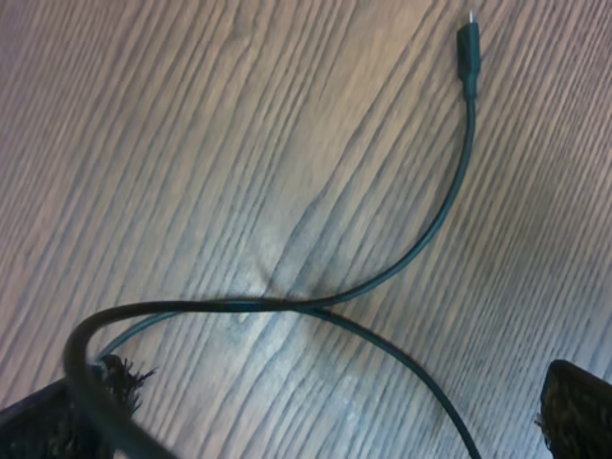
(1) gripper to the small plug: go left or go right?
Solution: right
(2) Is it an upward or downward move in the gripper's image to point at the small plug?
Solution: up
